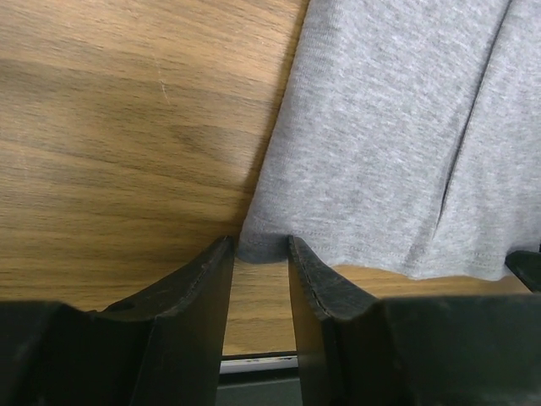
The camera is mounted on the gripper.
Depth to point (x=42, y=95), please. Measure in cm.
10.6 cm
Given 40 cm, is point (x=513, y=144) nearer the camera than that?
yep
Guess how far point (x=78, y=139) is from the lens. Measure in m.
0.114 m
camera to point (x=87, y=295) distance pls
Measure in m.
0.136 m
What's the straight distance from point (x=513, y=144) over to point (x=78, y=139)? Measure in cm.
23.1 cm
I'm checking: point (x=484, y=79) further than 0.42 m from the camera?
nope
